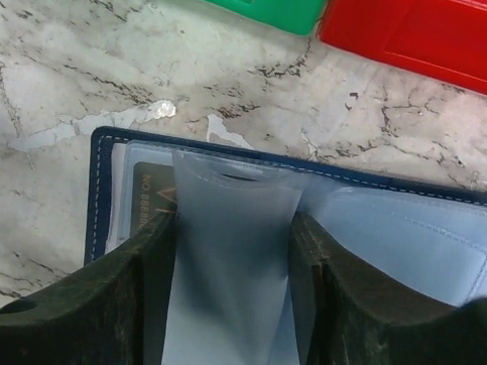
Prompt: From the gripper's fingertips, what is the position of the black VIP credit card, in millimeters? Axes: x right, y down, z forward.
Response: (-27, -7, 5)

